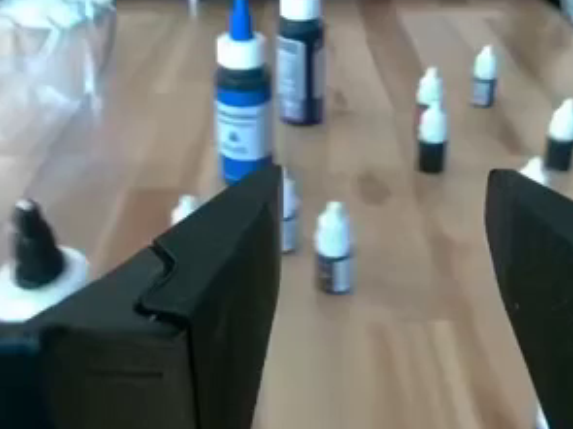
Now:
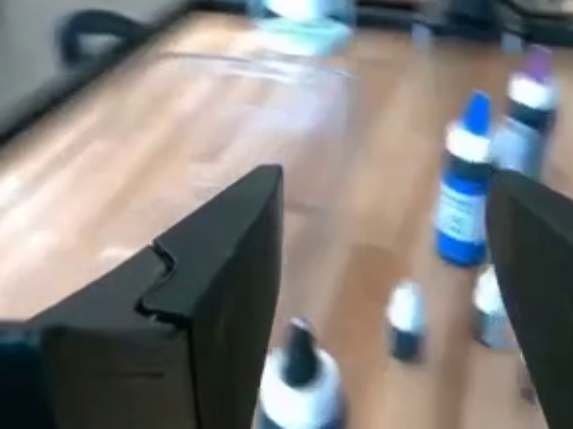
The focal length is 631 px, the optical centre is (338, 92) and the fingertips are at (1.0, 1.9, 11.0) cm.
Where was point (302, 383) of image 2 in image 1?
[46, 279]
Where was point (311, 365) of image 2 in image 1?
[55, 265]
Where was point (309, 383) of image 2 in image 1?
[51, 282]
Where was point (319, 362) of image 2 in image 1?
[67, 261]
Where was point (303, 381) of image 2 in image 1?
[45, 281]
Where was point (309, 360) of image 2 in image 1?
[51, 257]
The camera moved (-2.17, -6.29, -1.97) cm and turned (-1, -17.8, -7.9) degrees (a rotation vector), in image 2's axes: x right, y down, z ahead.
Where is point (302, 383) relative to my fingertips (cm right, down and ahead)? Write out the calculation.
Same point in image 1: (46, 279)
Lens distortion: small
With the camera's turn undone = (46, 279) rotated by (1, 17.8, 7.9) degrees = (241, 226)
Shift in y = 226 − 383 = -157 px
Pixels from centre = 226 − 92 = 134 px
Depth = (focal length × move down − pixels from centre × move ahead) ÷ shift = (631 × (-6.29) − 134 × (-1.97)) ÷ (-157) = (-3968.99 − (-263.98)) ÷ (-157) = -3705.01 ÷ (-157) = 23.6 cm
Right of the camera = (x − centre x) × depth ÷ focal length = (302 − 338) × 23.6 ÷ 631 = -1.3 cm
Down from the camera = (y − centre y) × depth ÷ focal length = (383 − 92) × 23.6 ÷ 631 = 10.9 cm
Offset = (right, down, depth) − fingertips = (-1.3, 10.9, 23.6) − (1.0, 1.9, 11.0) = (-2.3, 9.0, 12.6) cm
If I closed now, would that point be between the fingertips? no
